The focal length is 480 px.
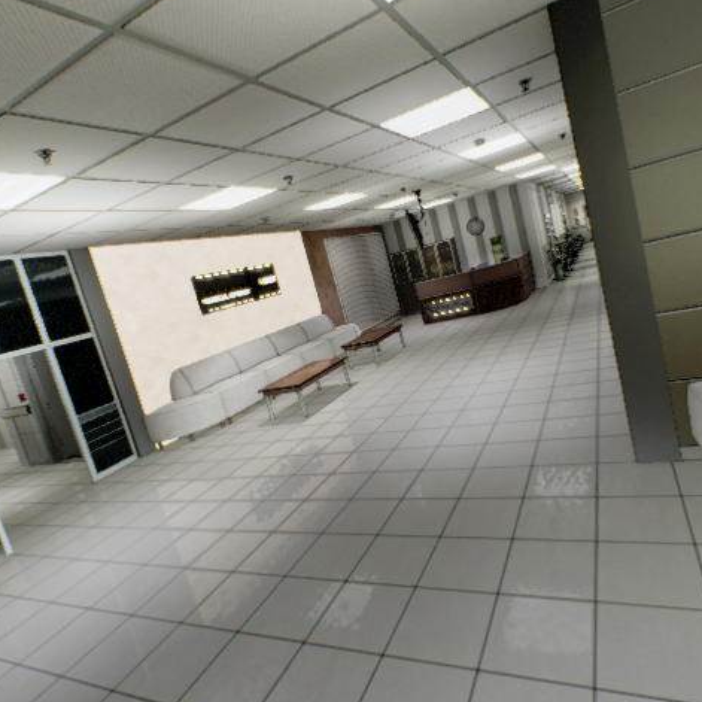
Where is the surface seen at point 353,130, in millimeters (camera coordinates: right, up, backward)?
(41, 2229, -4723)

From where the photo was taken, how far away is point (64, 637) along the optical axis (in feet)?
11.5

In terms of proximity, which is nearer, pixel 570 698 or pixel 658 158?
pixel 570 698

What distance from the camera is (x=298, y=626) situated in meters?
2.89

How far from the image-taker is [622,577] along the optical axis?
251 cm

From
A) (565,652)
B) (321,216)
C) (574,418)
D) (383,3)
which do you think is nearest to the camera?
(565,652)

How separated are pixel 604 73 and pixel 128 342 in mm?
7209

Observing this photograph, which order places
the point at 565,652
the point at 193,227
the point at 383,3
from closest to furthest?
1. the point at 565,652
2. the point at 383,3
3. the point at 193,227

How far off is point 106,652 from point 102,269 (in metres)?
5.83

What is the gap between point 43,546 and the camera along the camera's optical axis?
206 inches

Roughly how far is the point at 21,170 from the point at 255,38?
227 cm

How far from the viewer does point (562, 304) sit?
35.2 ft

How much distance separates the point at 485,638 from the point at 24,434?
940 cm

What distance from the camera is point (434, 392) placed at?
674cm

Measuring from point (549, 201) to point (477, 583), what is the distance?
20.3 m

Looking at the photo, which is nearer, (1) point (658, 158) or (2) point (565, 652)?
(2) point (565, 652)

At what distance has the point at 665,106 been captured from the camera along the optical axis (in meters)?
2.89

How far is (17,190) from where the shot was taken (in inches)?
161

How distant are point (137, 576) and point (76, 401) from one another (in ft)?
12.6

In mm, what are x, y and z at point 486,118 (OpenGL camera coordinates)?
(1640, 2801, -5547)

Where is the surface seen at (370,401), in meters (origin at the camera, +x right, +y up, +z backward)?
(0.31, -0.75, -7.20)

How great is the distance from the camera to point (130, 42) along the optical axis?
7.77 feet

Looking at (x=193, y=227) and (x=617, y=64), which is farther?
(x=193, y=227)
